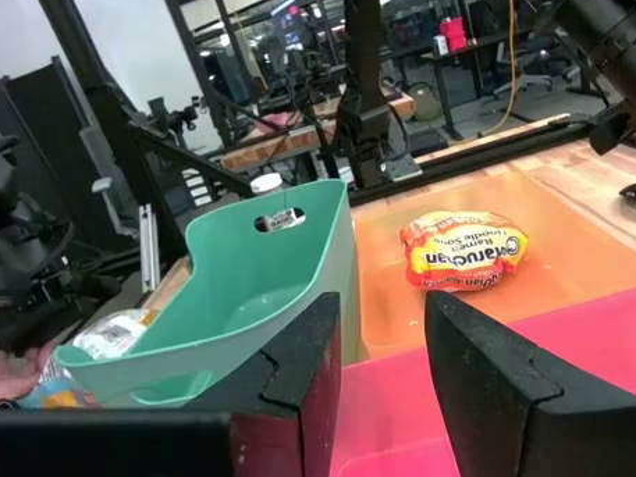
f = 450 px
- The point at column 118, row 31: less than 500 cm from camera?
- Yes.
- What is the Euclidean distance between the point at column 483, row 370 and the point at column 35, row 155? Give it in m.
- Roughly 3.857 m.
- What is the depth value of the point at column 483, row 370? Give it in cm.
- Roughly 7.0 cm.
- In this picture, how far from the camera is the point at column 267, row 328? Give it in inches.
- Roughly 10.5 in.
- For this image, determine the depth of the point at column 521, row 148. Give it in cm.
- Roughly 73.7 cm.
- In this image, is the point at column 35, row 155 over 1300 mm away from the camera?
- Yes.
